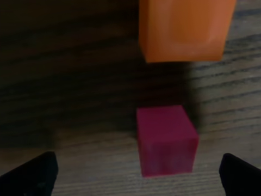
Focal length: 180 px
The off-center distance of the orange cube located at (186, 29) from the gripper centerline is 15 millimeters to the right.
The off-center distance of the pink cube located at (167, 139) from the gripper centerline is 14 millimeters to the right.
